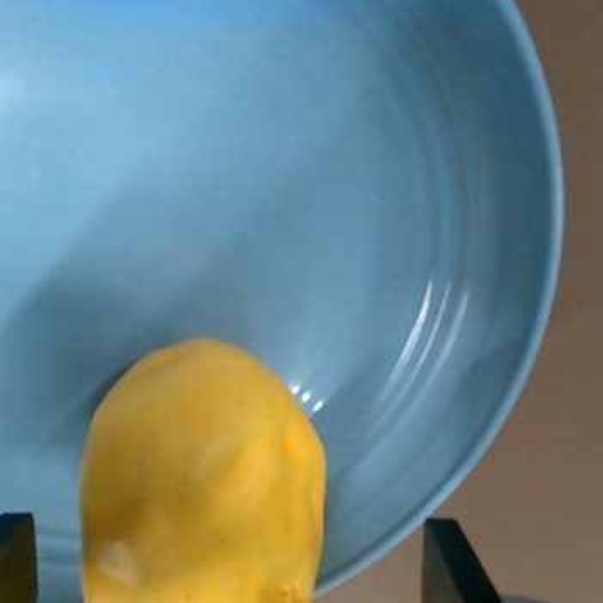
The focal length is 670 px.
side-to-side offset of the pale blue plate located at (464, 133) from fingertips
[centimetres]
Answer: right: 5.2 centimetres
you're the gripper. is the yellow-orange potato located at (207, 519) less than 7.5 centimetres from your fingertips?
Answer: yes
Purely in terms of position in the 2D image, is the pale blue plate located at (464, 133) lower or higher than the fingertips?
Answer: higher
